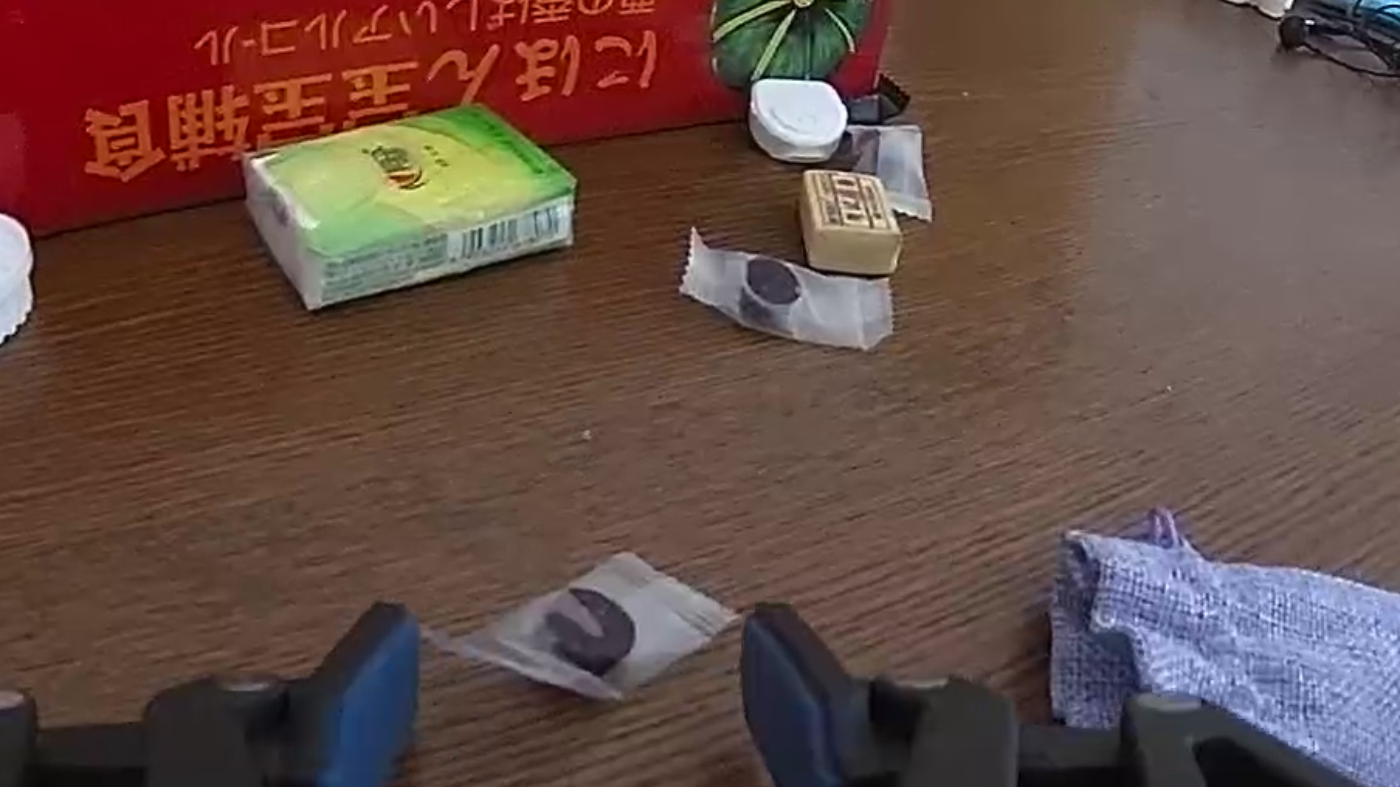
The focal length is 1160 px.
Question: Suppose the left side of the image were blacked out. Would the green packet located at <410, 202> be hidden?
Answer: yes

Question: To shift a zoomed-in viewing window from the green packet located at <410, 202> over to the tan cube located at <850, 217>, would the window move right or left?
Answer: right

